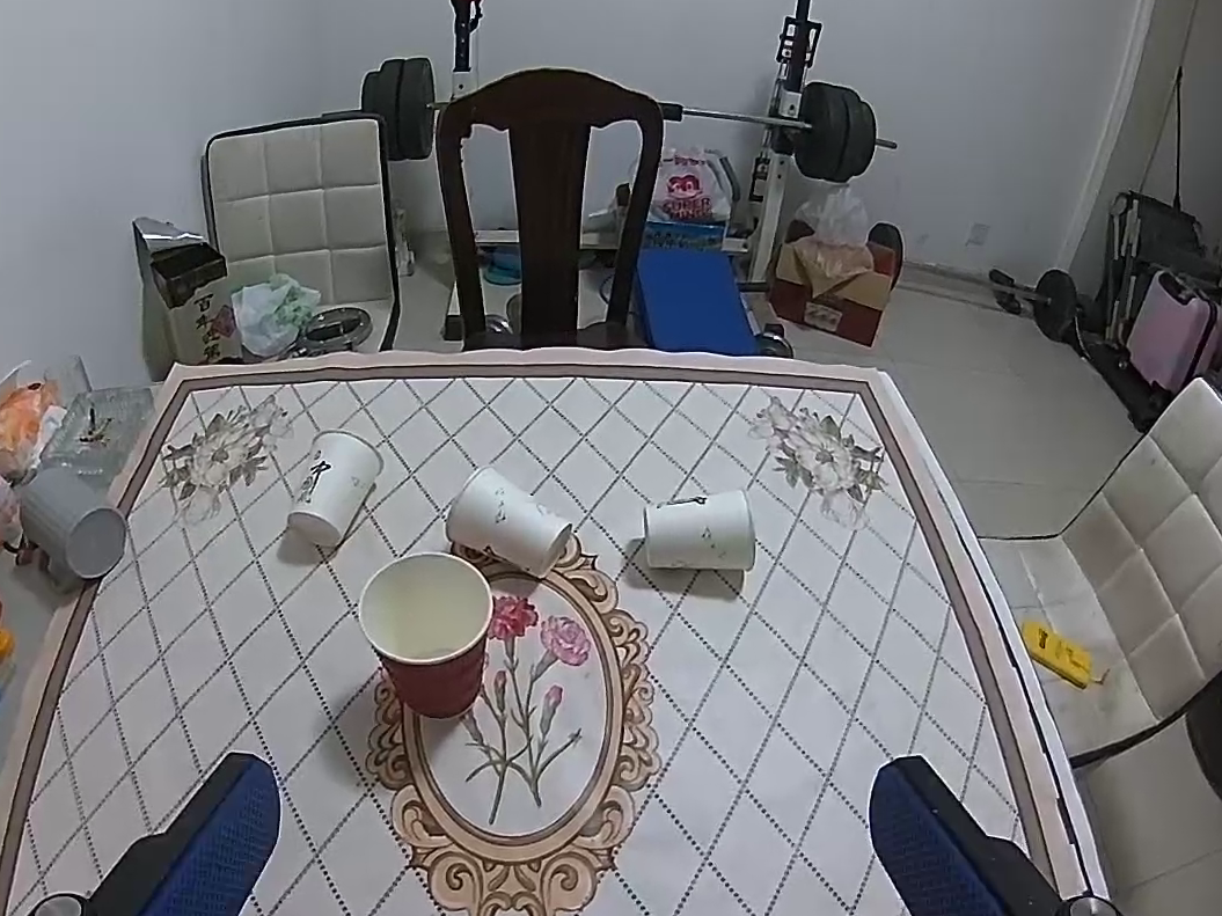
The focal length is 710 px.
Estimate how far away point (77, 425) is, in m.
0.717
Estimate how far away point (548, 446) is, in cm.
72.8
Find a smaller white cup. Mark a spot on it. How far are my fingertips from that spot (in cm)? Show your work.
Where the fingertips would meet: at (578, 751), depth ≈ 12.9 cm
Smaller white cup: at (336, 477), depth ≈ 61.0 cm
Forward = object depth - fingertip depth = 61.0 - 12.9 = 48.1 cm
Right of the fingertips ≈ -21.1 cm
Down from the fingertips ≈ -10.5 cm
Distance = sqrt(forward^2 + right^2 + down^2) = sqrt(48.1^2 + (-21.1)^2 + (-10.5)^2) = 53.6 cm
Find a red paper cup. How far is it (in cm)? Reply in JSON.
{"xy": [426, 608], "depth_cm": 48.1}
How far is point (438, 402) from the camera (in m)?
0.769
